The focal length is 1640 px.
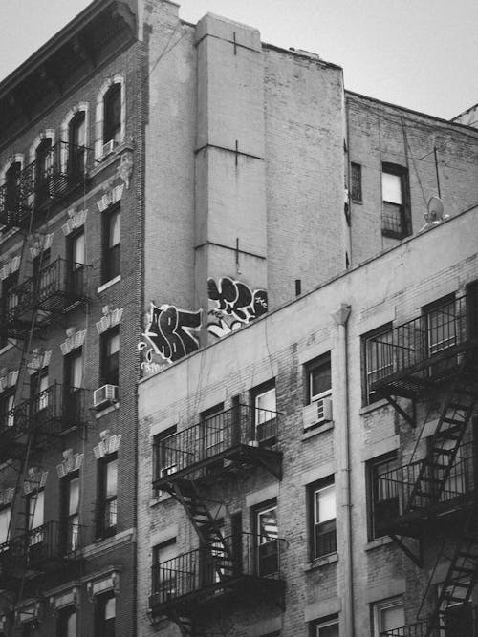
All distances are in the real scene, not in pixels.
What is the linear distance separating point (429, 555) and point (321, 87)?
75.3 ft

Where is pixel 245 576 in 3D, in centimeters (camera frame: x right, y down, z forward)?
(14, 587, 3731)

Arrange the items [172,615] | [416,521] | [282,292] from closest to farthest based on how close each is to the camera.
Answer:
[416,521], [172,615], [282,292]

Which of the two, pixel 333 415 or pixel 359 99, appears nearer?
pixel 333 415

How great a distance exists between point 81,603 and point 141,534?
3.16 metres

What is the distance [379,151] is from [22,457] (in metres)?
15.5

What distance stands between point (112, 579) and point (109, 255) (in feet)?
34.2

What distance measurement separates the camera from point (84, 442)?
47.2 meters

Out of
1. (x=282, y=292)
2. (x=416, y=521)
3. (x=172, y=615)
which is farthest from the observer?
(x=282, y=292)

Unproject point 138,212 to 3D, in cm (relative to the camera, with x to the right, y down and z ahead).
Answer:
(-294, -309, 4784)

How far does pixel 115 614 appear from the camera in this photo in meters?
43.6

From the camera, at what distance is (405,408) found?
117 feet

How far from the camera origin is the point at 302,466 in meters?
38.3

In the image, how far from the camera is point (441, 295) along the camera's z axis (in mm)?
35656

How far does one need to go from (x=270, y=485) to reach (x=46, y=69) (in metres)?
19.8

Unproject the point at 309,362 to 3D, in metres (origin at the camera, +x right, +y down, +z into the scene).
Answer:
(1.68, 1.05, 39.34)

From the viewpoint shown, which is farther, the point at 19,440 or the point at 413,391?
the point at 19,440

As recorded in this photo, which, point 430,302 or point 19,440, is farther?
point 19,440

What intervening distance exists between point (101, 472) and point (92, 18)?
14367 mm

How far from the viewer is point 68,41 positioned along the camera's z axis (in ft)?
170

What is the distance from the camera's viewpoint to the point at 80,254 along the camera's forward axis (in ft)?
166

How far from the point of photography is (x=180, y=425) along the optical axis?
43.1 metres

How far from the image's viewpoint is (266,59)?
51.9 meters
